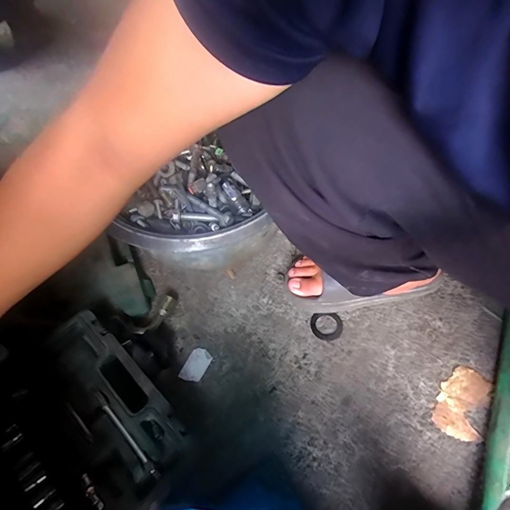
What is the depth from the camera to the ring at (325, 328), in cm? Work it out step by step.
Edges: (310, 327), (343, 327)
Real size across the view ≈ 5.7 cm
Apparent size = 343 - 310 = 33 px
Focal length ≈ 340 px
Distance from the camera = focal length · real size / apparent size = 340 · 5.7 / 33 = 58.7 cm
